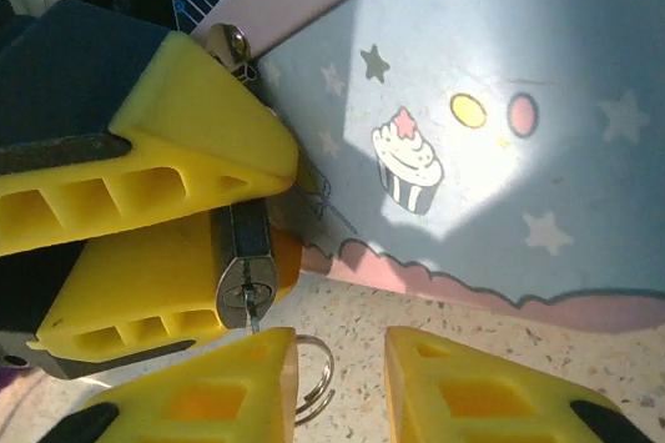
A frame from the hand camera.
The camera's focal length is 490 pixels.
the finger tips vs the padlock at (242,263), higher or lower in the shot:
Lower.
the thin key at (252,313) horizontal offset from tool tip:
Left 19mm.
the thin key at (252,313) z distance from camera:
109mm.
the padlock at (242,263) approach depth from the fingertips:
10mm.
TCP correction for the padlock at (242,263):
Left 19mm; up 13mm.
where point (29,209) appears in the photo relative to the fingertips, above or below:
Above.
